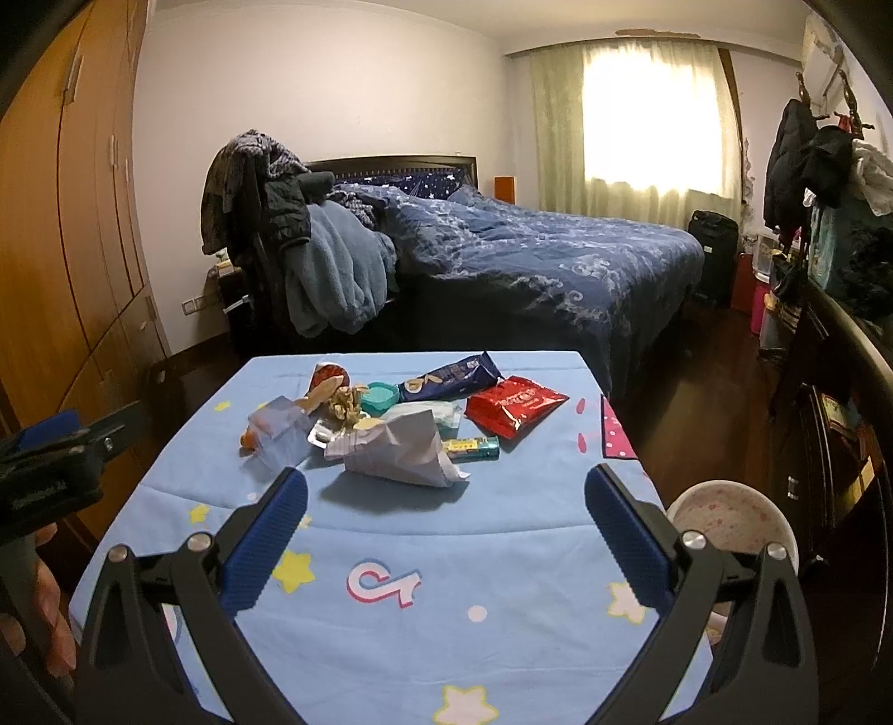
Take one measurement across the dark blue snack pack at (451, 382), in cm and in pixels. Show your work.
Physical size: about 12.9 cm
Endpoints: (401, 401), (495, 366)
Apparent size = sqrt((495 - 401)^2 + (401 - 366)^2) = 100 px
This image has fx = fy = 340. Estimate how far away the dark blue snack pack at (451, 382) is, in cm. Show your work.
Distance from the camera = focal length * physical size / apparent size = 340 * 12.9 / 100 = 43.9 cm
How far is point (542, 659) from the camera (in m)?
0.155
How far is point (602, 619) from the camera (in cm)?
17.3
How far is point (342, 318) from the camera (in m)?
0.859
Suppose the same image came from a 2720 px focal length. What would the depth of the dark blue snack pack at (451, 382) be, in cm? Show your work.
Distance from the camera = focal length * physical size / apparent size = 2720 * 12.9 / 100 = 350.9 cm
